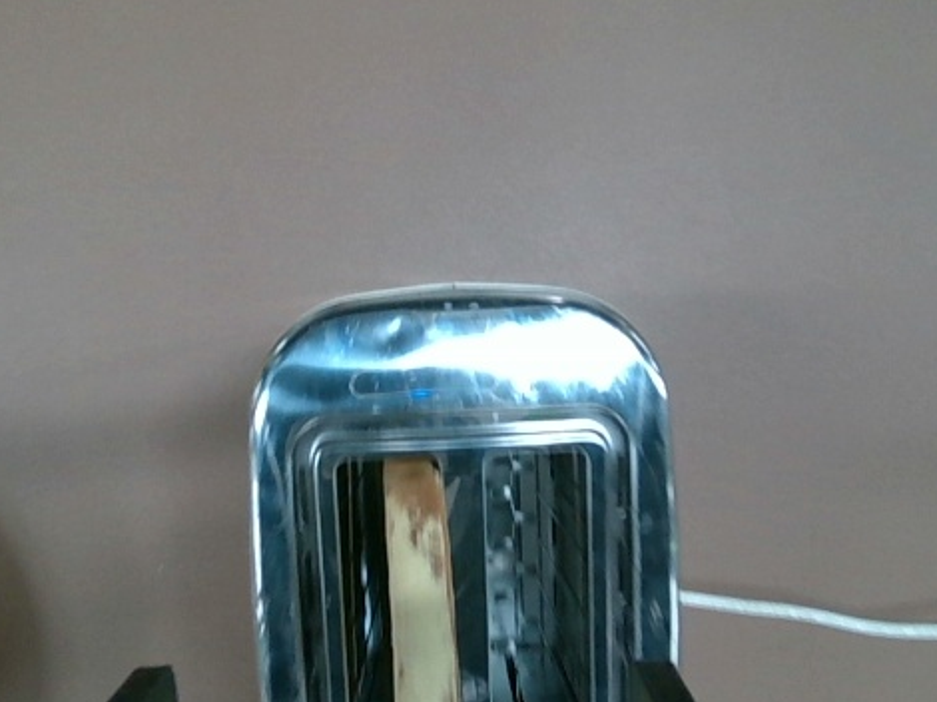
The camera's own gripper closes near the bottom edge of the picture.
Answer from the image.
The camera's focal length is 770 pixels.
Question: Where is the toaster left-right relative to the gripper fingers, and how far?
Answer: right: 1.4 cm

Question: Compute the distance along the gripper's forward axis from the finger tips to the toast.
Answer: about 10.6 cm

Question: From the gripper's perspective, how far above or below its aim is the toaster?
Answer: up: 4.8 cm

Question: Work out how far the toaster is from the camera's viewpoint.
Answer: about 26.7 cm

